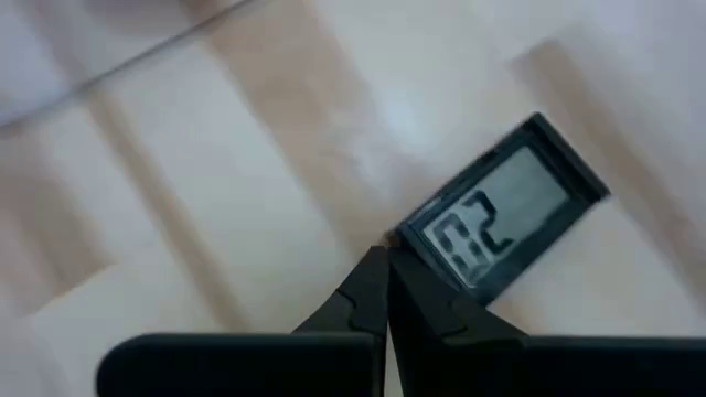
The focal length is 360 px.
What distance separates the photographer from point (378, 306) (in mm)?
68

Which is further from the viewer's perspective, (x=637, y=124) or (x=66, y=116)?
(x=637, y=124)

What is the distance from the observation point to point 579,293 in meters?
0.125

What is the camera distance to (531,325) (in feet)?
0.396

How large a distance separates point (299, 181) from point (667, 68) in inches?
6.30

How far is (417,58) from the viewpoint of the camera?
133 mm

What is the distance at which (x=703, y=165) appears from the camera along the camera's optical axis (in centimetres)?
14.2

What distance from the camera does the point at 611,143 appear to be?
138mm

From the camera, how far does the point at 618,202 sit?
134mm

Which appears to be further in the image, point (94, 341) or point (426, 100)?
point (426, 100)

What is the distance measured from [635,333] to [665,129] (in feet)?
0.269

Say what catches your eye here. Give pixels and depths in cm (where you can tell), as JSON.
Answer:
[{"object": "pale screen", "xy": [502, 210]}, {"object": "wooden table", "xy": [166, 165], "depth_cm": 11.4}]

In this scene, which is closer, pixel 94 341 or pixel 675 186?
pixel 94 341

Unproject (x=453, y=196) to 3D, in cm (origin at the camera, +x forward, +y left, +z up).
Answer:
(11.0, -3.1, 0.1)

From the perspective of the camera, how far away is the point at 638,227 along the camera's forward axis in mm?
133

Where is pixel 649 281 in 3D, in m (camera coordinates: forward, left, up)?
(0.130, -0.109, -0.030)

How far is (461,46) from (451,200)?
2.57 inches

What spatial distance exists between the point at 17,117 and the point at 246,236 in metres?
0.080
